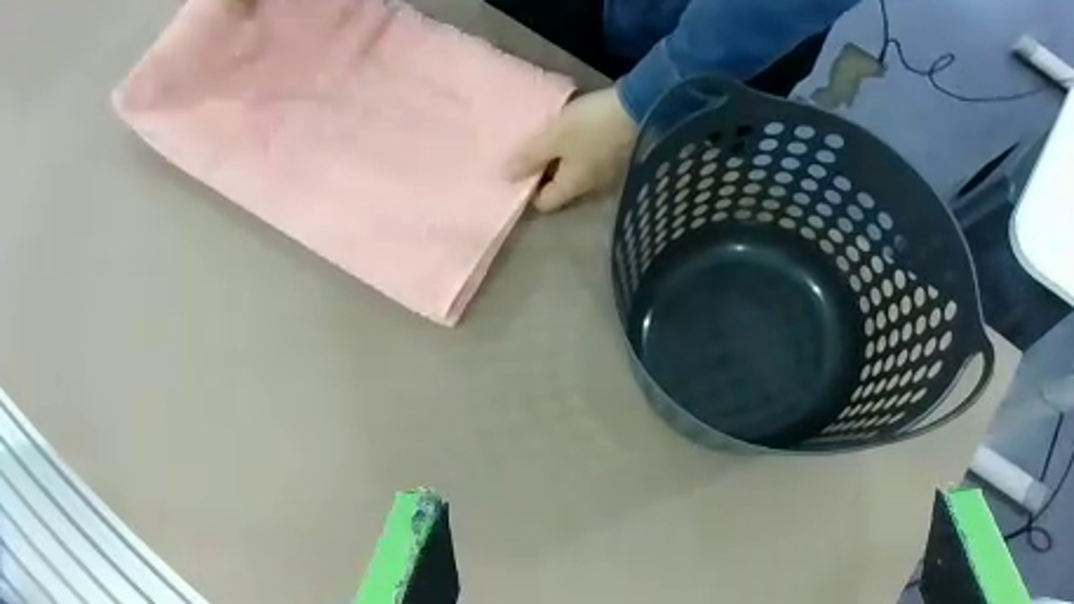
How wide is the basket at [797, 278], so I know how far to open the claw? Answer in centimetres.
About 25.9 centimetres, judging by the image.

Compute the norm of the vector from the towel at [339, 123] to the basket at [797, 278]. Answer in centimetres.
Somewhere around 44.0 centimetres.

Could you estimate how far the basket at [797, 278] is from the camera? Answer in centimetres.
Roughly 74.7 centimetres from the viewpoint.

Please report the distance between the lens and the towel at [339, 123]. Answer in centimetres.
The towel at [339, 123] sits about 73.3 centimetres away.

